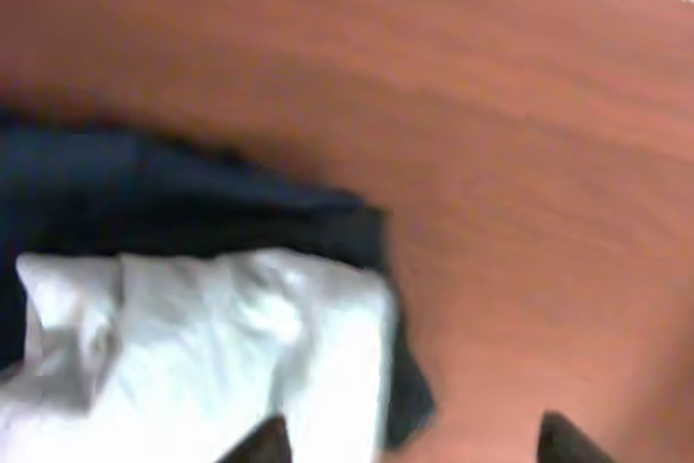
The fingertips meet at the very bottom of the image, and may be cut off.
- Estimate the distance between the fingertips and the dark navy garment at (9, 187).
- roughly 0.285 m
